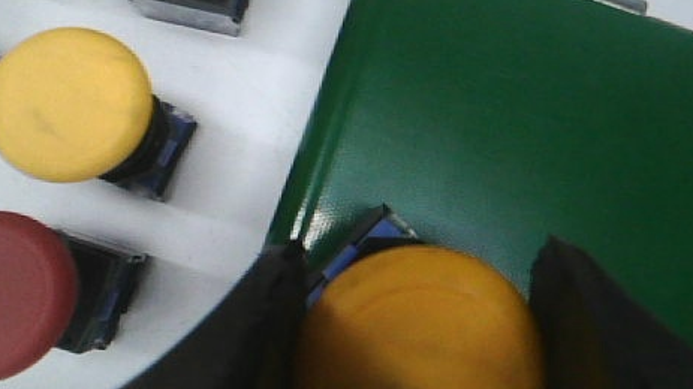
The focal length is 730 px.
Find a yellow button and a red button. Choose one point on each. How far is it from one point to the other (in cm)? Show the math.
Yellow button: pixel (68, 97), depth ≈ 17.7 cm
Red button: pixel (5, 267), depth ≈ 16.7 cm
Offset in the image plane ≈ 4.0 cm
Depth offset = 17.7 − 16.7 = 1.0 cm
Total distance = √(offset in the image plane² + depth offset²) = √(4.0² + 1.0²) = 4.1 cm
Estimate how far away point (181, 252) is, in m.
0.245
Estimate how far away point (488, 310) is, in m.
0.110
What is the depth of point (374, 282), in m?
0.111
